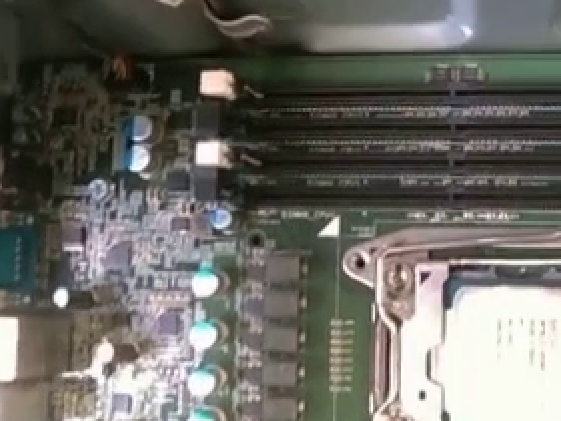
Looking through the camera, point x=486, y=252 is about 22 cm away.
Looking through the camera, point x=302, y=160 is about 24 cm away.
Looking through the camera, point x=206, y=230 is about 25 cm away.
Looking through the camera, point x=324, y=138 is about 24 cm away.
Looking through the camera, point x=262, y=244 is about 24 cm away.
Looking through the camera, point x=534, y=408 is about 21 cm away.
